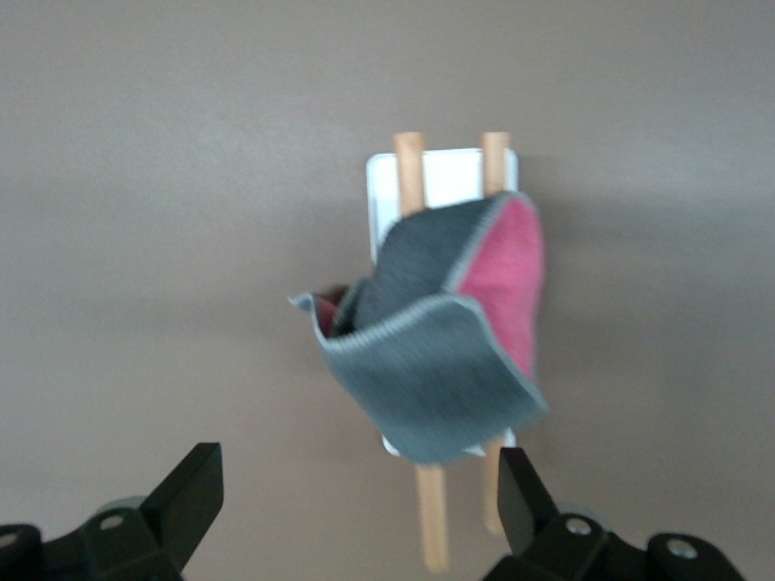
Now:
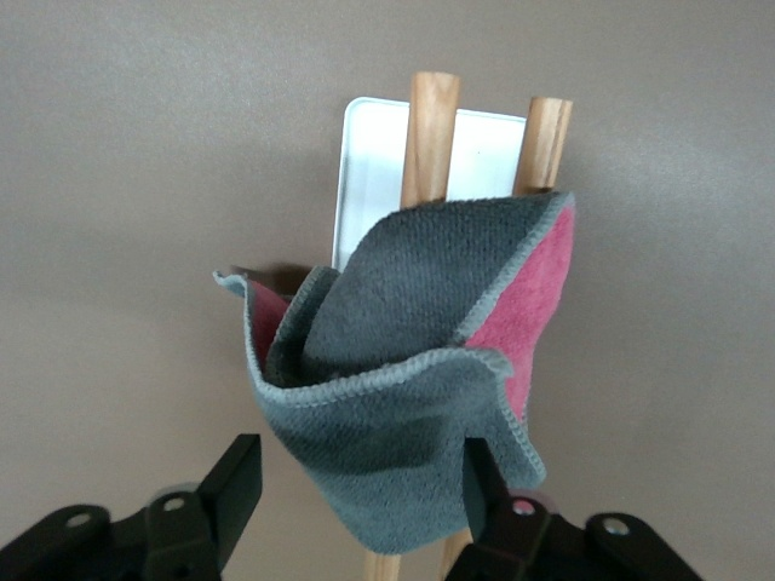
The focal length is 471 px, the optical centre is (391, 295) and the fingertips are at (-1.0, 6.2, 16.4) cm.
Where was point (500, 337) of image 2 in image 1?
[484, 297]
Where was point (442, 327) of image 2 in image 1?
[434, 288]
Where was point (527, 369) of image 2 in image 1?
[524, 330]
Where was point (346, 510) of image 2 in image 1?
[392, 428]
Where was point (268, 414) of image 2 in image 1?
[331, 361]
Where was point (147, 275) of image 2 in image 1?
[242, 310]
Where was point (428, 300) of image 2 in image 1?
[423, 273]
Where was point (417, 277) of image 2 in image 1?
[414, 260]
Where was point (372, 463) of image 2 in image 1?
[402, 388]
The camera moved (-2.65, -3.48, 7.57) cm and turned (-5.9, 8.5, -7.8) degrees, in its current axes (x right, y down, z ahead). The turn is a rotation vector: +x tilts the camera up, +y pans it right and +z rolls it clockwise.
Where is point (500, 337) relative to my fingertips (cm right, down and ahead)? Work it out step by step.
In image 1: (484, 297)
Lens distortion: small
Corrected for the turn = (484, 297) rotated by (5.9, -8.5, 7.8) degrees = (415, 257)
Parallax in x = 415 - 500 = -85 px
Pixels from centre = 415 - 391 = 24 px
Depth = (focal length * move right - pixels from centre * move ahead) / parallax = (471 * (-2.65) - 24 * 7.57) / (-85) = (-1248.15 - 181.68) / (-85) = -1429.83 / (-85) = 16.8 cm
Right of the camera = (x - centre x) * depth / focal length = (500 - 391) * 16.8 / 471 = 3.9 cm
Down from the camera = (y - centre y) * depth / focal length = (337 - 295) * 16.8 / 471 = 1.5 cm
Offset = (right, down, depth) - fingertips = (3.9, 1.5, 16.8) - (-1.0, 6.2, 16.4) = (4.9, -4.7, 0.4) cm
Would closing now pinch that exact spot? no
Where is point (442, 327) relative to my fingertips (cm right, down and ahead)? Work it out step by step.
In image 1: (434, 288)
Lens distortion: small
Corrected for the turn = (434, 288) rotated by (5.9, -8.5, 7.8) degrees = (368, 241)
Parallax in y = 241 - 327 = -86 px
Pixels from centre = 241 - 295 = -54 px
Depth = (focal length * move down - pixels from centre * move ahead) / parallax = (471 * (-3.48) - (-54) * 7.57) / (-86) = (-1639.08 - (-408.78)) / (-86) = -1230.3 / (-86) = 14.3 cm
Right of the camera = (x - centre x) * depth / focal length = (442 - 391) * 14.3 / 471 = 1.5 cm
Down from the camera = (y - centre y) * depth / focal length = (327 - 295) * 14.3 / 471 = 1.0 cm
Offset = (right, down, depth) - fingertips = (1.5, 1.0, 14.3) - (-1.0, 6.2, 16.4) = (2.5, -5.2, -2.1) cm
Would closing now pinch that exact spot? no
